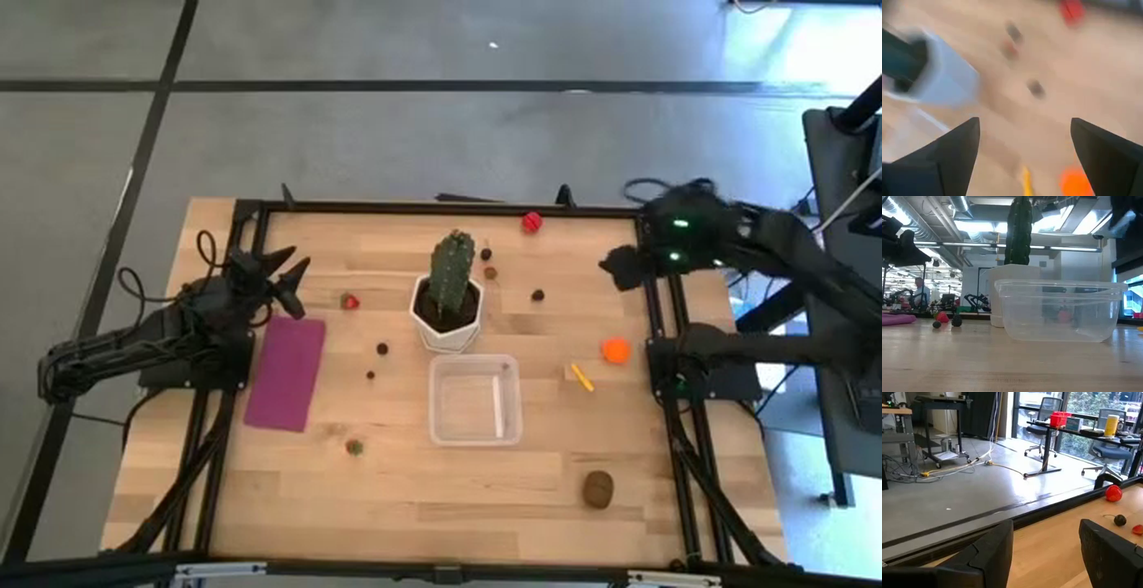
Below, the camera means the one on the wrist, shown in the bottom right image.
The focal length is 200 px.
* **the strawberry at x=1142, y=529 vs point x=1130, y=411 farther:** Point x=1130, y=411.
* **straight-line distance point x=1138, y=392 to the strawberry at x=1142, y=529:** 2.95 meters.
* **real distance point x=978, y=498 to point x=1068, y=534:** 1.71 meters.
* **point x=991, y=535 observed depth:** 0.08 meters.
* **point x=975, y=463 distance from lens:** 2.93 meters.
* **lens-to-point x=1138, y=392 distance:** 2.60 meters.
